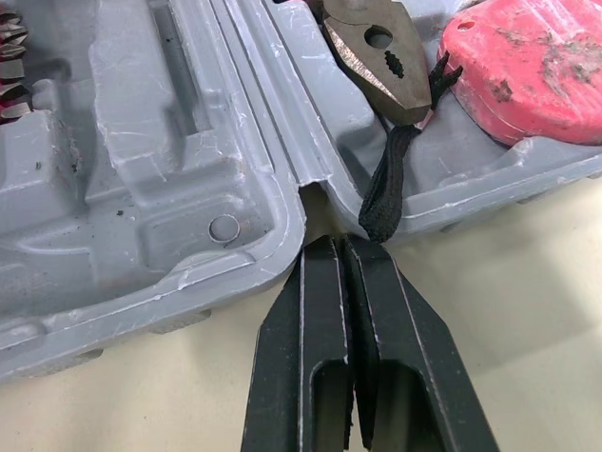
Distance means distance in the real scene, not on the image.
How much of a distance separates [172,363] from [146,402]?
0.010 metres

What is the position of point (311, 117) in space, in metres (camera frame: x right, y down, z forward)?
(0.003, -0.028, 0.094)

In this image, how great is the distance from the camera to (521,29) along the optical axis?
106 mm

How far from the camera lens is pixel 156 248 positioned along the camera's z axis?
0.314ft

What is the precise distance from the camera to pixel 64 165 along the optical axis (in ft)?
0.316

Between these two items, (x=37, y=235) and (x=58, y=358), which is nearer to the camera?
(x=58, y=358)

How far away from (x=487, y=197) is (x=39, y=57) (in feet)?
0.455

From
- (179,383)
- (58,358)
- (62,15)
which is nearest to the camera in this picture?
(58,358)

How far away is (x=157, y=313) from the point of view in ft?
0.241

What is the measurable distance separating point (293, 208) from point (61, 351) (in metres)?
0.054

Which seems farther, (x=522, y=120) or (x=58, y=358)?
(x=522, y=120)

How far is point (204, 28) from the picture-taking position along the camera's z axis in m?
0.108

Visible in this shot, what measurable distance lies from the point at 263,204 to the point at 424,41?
8.5cm

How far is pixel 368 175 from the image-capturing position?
0.105 meters

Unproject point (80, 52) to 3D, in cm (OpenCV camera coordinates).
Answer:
(-7.1, -5.6, 11.9)

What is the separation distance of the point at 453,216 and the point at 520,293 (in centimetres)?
4.1

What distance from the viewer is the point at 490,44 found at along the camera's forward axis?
0.105 metres

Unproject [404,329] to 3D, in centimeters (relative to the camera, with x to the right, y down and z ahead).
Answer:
(1.7, 1.7, 6.2)

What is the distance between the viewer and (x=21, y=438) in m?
0.086

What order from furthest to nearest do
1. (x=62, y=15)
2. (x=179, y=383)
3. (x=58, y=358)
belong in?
(x=62, y=15), (x=179, y=383), (x=58, y=358)

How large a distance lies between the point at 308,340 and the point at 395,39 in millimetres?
93

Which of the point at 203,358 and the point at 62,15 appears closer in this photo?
the point at 203,358

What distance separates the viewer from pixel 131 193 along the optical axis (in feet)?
0.321
